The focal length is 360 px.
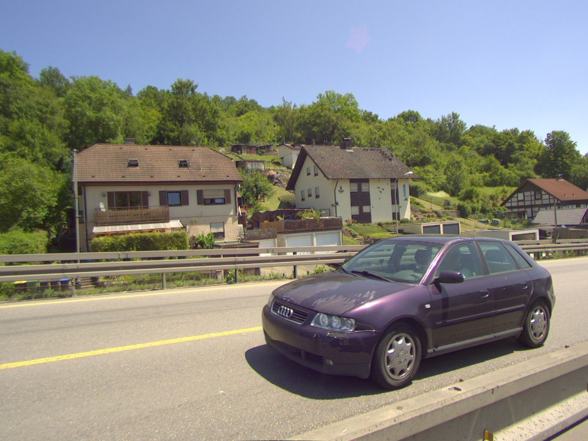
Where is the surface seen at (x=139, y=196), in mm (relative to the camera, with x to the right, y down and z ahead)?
(-12270, -1816, 28402)

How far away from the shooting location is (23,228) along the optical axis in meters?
25.9

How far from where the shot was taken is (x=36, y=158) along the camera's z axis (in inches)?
1583

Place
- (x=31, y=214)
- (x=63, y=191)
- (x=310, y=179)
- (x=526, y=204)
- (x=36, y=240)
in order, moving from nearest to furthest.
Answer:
(x=36, y=240)
(x=31, y=214)
(x=63, y=191)
(x=310, y=179)
(x=526, y=204)

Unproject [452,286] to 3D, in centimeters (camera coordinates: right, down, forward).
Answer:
(172, 68, 397)

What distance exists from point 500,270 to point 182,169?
29.0 meters

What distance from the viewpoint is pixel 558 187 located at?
208ft

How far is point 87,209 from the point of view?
26.7 m

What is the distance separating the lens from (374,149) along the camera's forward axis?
52.3 meters

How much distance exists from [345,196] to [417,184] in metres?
30.5

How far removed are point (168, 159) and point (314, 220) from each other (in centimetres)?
1409

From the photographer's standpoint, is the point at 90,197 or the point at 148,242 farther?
the point at 90,197

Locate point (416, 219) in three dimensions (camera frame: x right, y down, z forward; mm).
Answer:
(14403, -46, 42859)

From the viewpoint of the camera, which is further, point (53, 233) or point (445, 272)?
point (53, 233)

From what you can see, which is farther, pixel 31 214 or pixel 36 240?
pixel 31 214

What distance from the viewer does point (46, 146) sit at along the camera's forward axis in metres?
41.8

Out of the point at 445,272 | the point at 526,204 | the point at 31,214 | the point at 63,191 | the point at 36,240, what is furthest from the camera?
the point at 526,204

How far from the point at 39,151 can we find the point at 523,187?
243 ft

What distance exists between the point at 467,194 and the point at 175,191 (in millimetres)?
57855

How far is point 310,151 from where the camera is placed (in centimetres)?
4678

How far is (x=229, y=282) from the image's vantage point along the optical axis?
954 cm

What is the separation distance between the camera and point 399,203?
48.7 meters

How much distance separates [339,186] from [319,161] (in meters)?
3.80
